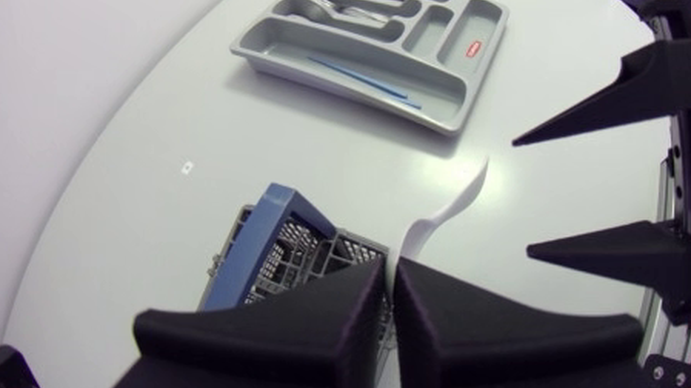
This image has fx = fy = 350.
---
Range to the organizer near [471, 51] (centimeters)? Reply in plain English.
46.5 centimeters from the camera.

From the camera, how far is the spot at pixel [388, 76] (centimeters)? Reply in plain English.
The camera is 46.8 centimeters from the spot at pixel [388, 76].

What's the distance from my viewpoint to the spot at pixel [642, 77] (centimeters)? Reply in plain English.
Estimated at 9.2 centimeters.

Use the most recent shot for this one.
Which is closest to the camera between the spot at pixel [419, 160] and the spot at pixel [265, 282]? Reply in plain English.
The nearer one is the spot at pixel [265, 282].

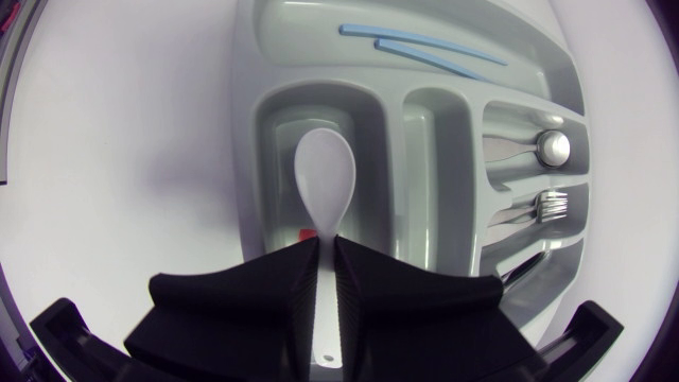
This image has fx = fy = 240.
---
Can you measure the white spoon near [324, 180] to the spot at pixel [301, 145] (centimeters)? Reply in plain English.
Roughly 1.8 centimeters in a straight line.

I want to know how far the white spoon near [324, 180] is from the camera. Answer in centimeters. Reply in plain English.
Estimated at 10.3 centimeters.

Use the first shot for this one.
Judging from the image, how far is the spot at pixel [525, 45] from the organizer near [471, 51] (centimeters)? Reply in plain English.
roughly 10.0 centimeters

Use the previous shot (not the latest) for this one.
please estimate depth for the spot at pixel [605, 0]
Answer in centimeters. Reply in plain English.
I'd say 49.6 centimeters.

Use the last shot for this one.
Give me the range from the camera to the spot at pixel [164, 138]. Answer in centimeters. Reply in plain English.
It's roughly 11.6 centimeters from the lens.

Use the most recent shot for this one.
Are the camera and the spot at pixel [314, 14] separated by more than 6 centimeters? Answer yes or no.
yes

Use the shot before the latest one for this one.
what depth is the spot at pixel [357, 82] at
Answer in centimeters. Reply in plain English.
Its depth is about 47.5 centimeters.

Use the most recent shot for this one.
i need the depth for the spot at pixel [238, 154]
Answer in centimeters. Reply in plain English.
Its depth is about 9.7 centimeters.

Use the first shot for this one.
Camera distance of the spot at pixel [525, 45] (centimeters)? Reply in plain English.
The depth is 46.5 centimeters.

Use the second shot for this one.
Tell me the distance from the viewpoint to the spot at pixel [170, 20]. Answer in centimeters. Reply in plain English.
Somewhere near 11.0 centimeters.

